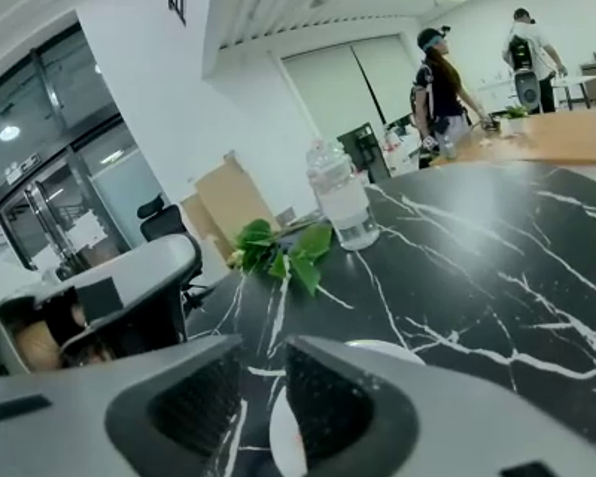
Depth-wise, how much farther is the point at (251, 72) than the point at (151, 145)?

Approximately 0.35 m.

quick check: the point at (335, 218) or the point at (102, 187) closer to cam?

The point at (335, 218).

Depth of the point at (111, 67) from the viewer?

Approximately 1.86 m.

How long would a straight line from the point at (127, 200) to the point at (335, 218) be?

Approximately 3.24 m.

In this picture, how far from the camera is the point at (127, 200)?

Approximately 2.52 m.

What is the distance between the camera and the point at (304, 210)?

Approximately 3.37 m.

